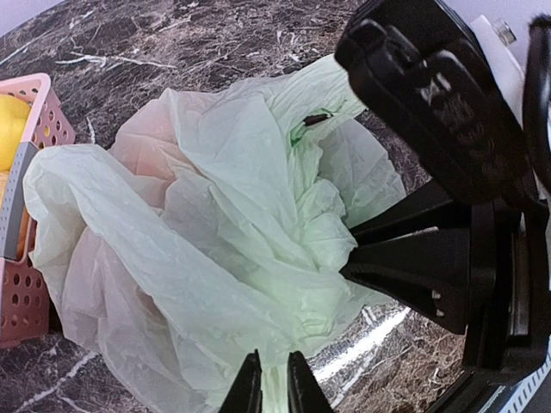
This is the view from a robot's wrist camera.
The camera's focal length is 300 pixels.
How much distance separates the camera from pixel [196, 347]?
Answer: 11.7 centimeters
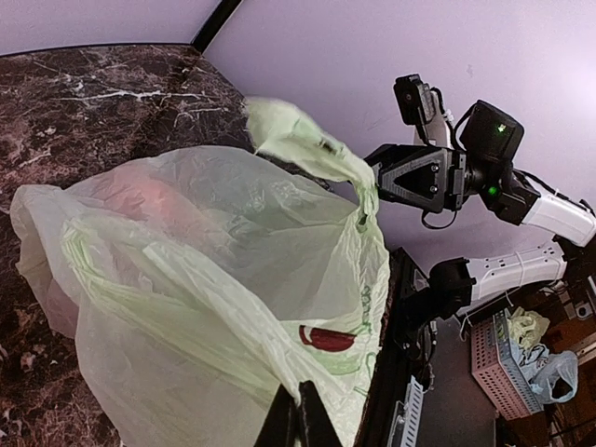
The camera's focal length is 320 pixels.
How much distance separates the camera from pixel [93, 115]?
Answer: 34.9 centimeters
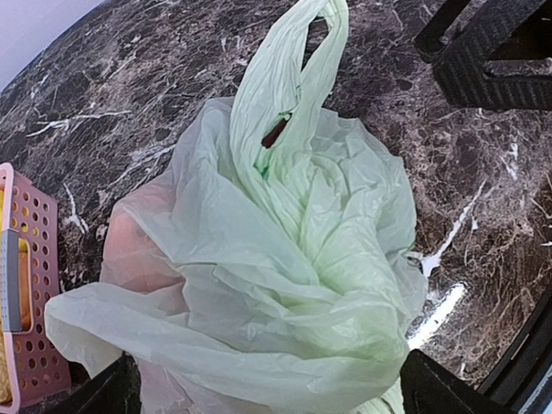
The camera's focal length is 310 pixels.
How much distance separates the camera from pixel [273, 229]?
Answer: 11.9 centimeters
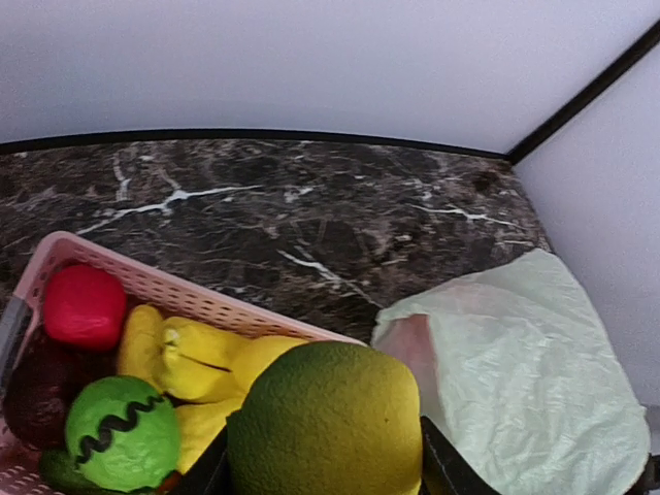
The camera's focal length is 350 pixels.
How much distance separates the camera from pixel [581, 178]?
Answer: 67.0 centimeters
